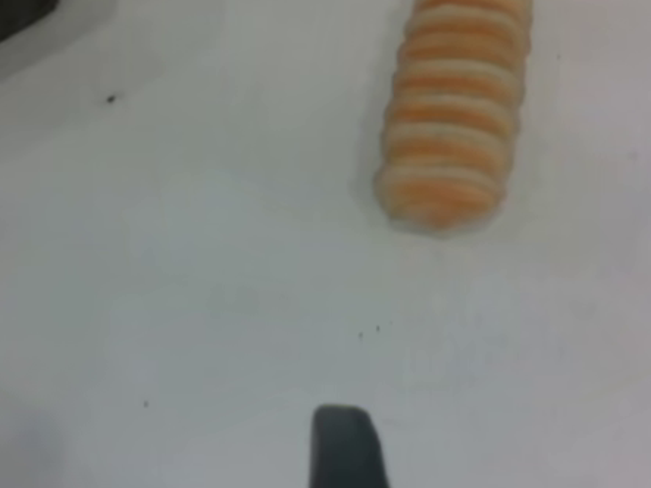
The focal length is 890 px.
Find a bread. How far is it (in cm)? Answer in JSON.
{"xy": [451, 115], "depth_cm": 42.6}
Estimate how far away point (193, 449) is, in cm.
43.3
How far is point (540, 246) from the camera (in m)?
0.444
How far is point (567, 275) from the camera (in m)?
0.438
